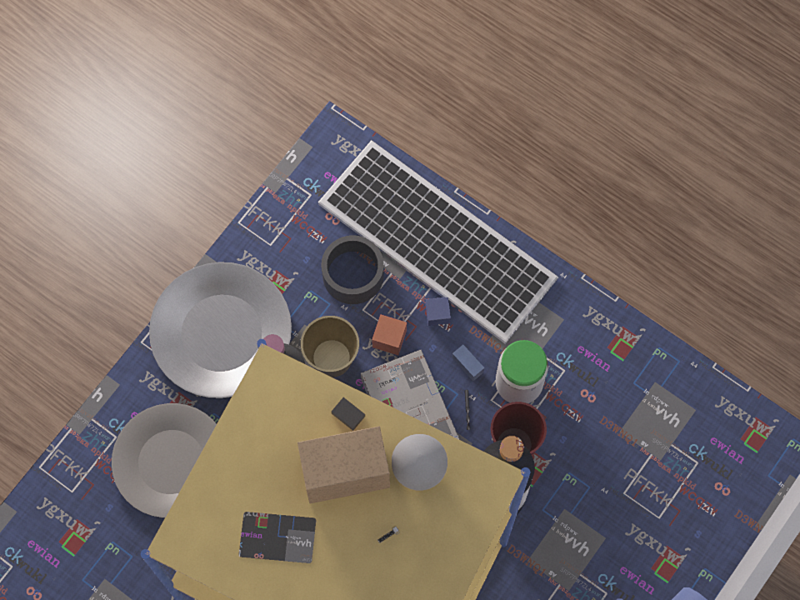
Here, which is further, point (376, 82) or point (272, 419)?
point (376, 82)

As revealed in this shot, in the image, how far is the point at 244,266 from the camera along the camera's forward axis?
265.8cm

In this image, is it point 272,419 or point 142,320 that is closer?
point 272,419

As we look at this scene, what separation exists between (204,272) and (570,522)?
656 millimetres

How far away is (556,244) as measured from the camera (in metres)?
3.46

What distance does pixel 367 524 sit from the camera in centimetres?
208.9

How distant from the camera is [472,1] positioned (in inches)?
142.72

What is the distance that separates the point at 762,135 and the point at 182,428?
149.0 cm

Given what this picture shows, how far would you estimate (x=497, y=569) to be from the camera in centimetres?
254.1

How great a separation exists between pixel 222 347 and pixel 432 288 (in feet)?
1.06

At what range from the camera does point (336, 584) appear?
2.07 metres

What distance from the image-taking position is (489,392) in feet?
8.60

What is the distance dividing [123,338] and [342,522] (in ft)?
4.60

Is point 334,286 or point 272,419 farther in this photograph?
point 334,286

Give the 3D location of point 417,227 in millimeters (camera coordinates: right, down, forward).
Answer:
(27, -110, 2685)

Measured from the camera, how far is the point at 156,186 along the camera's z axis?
11.477ft

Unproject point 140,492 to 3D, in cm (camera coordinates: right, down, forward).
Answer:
(-37.5, 27.8, 256.4)

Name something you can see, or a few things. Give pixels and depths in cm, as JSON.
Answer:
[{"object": "box", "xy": [344, 464], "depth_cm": 203.1}, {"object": "card", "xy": [277, 537], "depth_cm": 208.3}]
